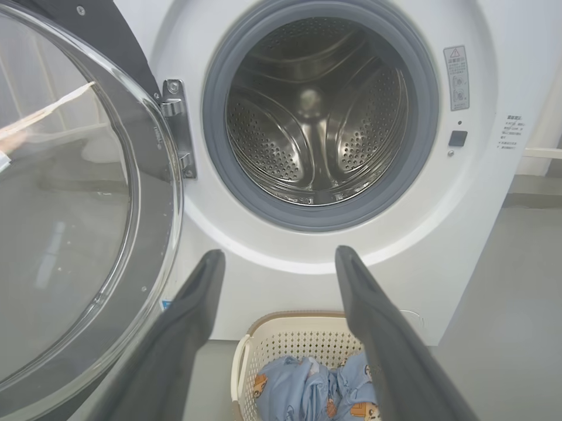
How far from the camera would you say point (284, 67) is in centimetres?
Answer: 69 centimetres
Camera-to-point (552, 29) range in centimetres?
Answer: 34 centimetres
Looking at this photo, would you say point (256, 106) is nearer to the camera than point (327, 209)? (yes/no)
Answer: no
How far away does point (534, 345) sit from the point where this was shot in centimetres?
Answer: 63 centimetres
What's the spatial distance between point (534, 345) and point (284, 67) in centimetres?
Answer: 89 centimetres
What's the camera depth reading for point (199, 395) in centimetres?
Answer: 53 centimetres
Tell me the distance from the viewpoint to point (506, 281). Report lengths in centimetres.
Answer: 83 centimetres
